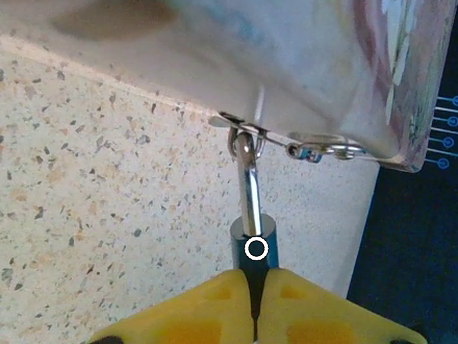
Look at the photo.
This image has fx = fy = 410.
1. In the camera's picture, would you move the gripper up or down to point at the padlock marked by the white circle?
up
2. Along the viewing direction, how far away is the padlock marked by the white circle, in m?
0.089
